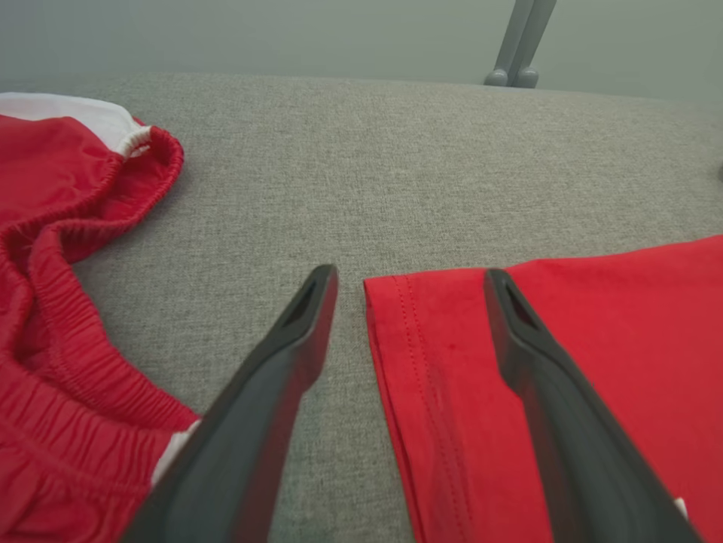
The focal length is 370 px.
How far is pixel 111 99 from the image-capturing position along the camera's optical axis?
226 millimetres

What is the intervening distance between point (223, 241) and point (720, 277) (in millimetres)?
245

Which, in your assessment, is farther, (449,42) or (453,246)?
(449,42)

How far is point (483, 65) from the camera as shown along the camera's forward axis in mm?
544

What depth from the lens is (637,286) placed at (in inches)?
6.35

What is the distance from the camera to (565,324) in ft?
0.492

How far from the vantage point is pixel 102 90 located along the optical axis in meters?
0.233

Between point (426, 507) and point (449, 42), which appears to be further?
point (449, 42)

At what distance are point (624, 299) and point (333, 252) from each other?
136 mm

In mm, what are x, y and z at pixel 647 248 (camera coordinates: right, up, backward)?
(149, 12, -175)

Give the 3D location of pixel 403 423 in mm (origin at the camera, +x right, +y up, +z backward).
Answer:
(14, -52, -127)

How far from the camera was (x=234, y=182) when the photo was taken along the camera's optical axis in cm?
18.9

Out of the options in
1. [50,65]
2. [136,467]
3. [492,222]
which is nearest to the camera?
[136,467]

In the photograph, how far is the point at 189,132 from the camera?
0.210 meters

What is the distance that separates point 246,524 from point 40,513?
0.077 m

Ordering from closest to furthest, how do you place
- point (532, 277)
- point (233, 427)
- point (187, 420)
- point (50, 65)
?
point (233, 427)
point (187, 420)
point (532, 277)
point (50, 65)

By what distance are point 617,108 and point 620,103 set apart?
1.1 cm

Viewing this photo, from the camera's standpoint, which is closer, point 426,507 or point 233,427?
point 233,427

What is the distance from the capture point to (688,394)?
0.135m

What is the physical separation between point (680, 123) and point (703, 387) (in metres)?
0.237

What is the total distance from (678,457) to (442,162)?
173 mm

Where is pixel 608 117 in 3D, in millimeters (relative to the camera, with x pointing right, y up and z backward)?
(188, 118, -256)

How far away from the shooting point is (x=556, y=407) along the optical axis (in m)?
0.066
